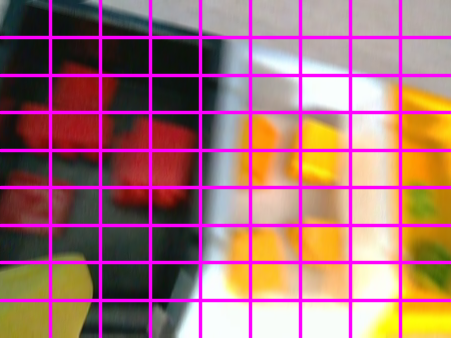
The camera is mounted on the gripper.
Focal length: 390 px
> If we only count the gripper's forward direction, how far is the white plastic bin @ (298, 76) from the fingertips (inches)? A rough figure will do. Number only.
7
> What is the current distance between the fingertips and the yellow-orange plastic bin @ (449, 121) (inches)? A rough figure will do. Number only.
11
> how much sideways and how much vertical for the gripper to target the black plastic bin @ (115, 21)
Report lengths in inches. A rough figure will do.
4 to the left, 1 up
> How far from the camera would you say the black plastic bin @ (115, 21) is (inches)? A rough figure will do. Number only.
9
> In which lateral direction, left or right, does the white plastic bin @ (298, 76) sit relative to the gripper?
right
